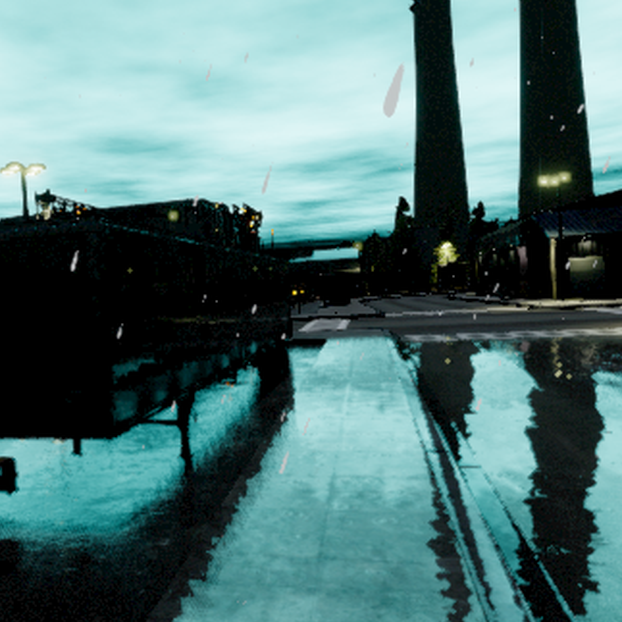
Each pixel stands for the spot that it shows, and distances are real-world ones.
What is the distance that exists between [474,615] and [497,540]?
6.59 feet

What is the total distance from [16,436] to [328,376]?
10685 millimetres

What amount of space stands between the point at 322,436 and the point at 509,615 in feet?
19.0

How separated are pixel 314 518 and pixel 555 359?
1646 centimetres

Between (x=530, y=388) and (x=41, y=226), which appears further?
(x=530, y=388)

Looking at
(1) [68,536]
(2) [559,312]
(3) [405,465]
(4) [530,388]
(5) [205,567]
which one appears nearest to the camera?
(5) [205,567]

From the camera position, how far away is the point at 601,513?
7.80 m

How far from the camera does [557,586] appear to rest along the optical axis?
598 cm

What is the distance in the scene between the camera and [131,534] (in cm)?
746

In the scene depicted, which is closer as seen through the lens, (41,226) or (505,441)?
(41,226)

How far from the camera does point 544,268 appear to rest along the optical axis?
2459 inches

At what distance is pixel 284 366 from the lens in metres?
20.8

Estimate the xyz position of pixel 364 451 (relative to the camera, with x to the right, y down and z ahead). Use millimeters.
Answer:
(730, 2125, 9538)

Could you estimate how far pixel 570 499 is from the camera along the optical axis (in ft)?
27.1

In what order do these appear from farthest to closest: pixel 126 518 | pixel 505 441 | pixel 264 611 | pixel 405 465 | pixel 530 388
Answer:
pixel 530 388, pixel 505 441, pixel 405 465, pixel 126 518, pixel 264 611

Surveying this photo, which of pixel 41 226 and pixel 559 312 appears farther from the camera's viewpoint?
pixel 559 312

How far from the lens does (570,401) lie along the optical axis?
14.4 metres

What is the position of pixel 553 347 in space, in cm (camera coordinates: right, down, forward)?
(859, 139, 2470)

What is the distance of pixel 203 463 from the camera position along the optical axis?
34.9 ft

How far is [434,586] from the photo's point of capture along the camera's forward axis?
17.5ft

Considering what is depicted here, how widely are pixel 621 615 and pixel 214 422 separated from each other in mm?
9603

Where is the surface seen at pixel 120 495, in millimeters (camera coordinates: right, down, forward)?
(-2888, 2807, 8901)

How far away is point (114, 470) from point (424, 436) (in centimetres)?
518
